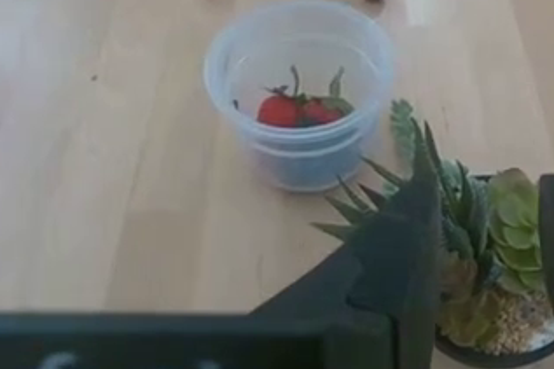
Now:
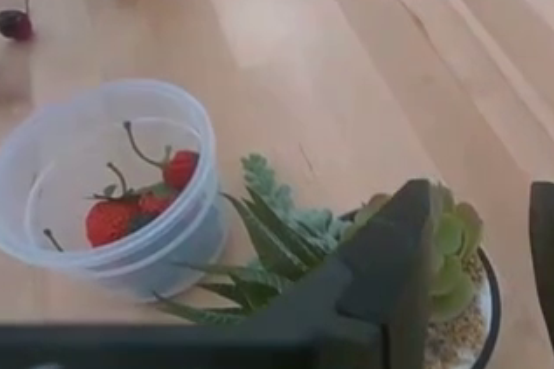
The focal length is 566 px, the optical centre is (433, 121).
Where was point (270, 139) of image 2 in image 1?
[419, 92]
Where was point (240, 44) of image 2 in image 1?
[414, 3]
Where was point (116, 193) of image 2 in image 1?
[288, 92]
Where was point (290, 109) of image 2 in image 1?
[443, 72]
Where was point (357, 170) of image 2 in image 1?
[487, 144]
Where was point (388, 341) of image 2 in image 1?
on the gripper
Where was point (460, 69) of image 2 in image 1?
out of view
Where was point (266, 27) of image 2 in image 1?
out of view
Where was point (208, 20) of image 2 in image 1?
out of view
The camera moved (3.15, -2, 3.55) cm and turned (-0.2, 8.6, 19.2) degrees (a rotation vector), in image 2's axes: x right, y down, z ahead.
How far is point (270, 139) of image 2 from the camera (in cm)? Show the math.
In image 1: (419, 92)
Lens distortion: small
With the camera's turn undone = (419, 92) rotated by (0.2, -8.6, -19.2) degrees = (325, 110)
Disparity in x = 325 - 270 = 55 px
Pixels from centre = 325 - 433 = -108 px
Depth = (focal length × move right - pixels from centre × move ahead) / disparity = (566 × 3.15 - (-108) × 3.55) / 55 = (1782.9 - (-383.4)) / 55 = 2166.3 / 55 = 39.4 cm
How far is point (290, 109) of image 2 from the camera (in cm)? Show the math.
In image 1: (443, 72)
Lens distortion: small
With the camera's turn undone = (443, 72) rotated by (0.2, -8.6, -19.2) degrees = (342, 83)
Disparity in x = 342 - 290 = 52 px
Pixels from centre = 342 - 433 = -91 px
Depth = (focal length × move right - pixels from centre × move ahead) / disparity = (566 × 3.15 - (-91) × 3.55) / 52 = (1782.9 - (-323.05)) / 52 = 2105.95 / 52 = 40.5 cm
